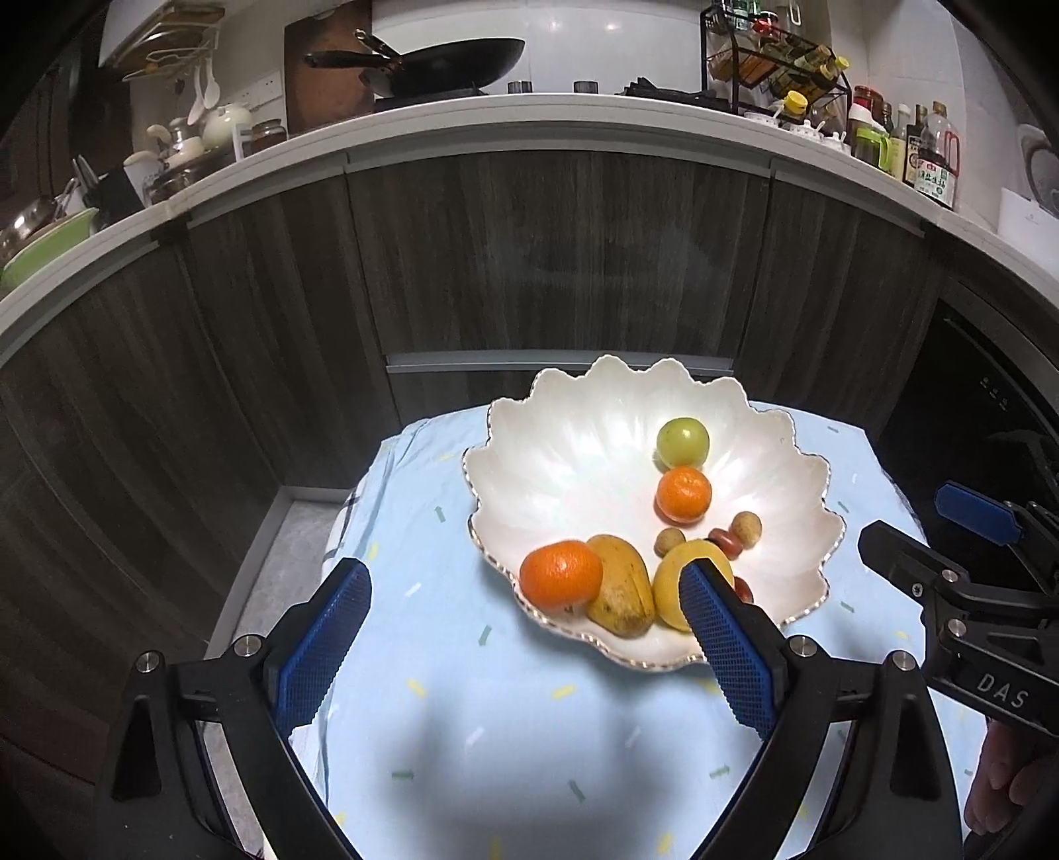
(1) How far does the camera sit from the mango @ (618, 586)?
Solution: approximately 23.2 cm
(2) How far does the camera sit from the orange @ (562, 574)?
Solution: approximately 21.0 cm
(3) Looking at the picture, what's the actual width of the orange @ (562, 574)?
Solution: approximately 4.8 cm
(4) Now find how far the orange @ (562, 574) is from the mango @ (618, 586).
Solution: approximately 4.5 cm
